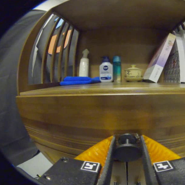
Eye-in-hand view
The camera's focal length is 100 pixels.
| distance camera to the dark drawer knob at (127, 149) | 9.0 centimetres. |
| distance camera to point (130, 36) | 48.6 centimetres. |
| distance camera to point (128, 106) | 12.4 centimetres. |
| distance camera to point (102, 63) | 49.0 centimetres. |
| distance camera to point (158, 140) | 11.6 centimetres. |
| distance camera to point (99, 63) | 56.9 centimetres. |
